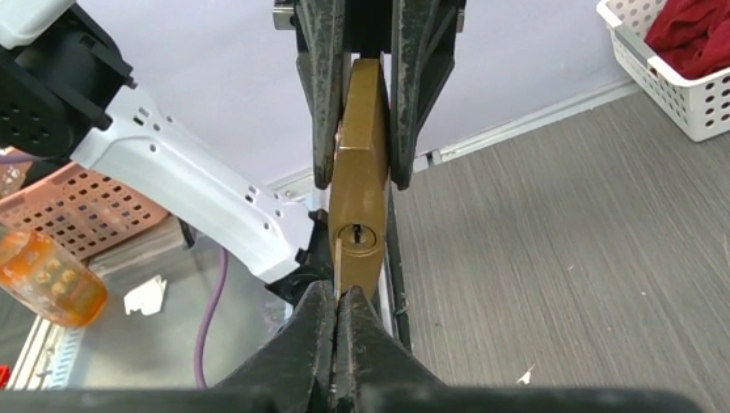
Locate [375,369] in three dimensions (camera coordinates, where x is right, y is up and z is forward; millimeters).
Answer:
(2, -25, 87)

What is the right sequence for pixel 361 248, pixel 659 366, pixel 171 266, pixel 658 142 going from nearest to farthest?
pixel 361 248, pixel 659 366, pixel 658 142, pixel 171 266

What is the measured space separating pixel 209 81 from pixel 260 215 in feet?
1.138

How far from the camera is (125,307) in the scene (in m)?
0.801

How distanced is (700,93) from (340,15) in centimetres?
48.8

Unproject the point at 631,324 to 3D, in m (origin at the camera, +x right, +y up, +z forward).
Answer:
(0.227, -0.101, 0.486)

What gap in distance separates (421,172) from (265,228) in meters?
0.318

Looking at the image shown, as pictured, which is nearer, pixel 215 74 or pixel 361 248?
pixel 361 248

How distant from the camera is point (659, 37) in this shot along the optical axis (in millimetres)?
641

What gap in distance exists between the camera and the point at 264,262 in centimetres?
48.5

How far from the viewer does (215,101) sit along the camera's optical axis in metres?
0.763

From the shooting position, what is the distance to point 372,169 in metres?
0.157

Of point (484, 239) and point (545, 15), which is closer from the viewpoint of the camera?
point (484, 239)

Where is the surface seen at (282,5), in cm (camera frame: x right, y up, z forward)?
(-3.4, 8.2, 23.4)

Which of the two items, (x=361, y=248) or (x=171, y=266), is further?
(x=171, y=266)

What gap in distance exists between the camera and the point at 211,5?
2.225 feet

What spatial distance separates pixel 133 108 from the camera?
41.5 centimetres

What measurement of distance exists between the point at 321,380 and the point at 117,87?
391mm

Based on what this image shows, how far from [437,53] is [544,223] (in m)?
0.412

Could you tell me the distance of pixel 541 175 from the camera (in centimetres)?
65.0

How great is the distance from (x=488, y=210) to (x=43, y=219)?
666 mm

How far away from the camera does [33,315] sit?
2402 millimetres

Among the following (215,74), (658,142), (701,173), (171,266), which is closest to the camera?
(701,173)
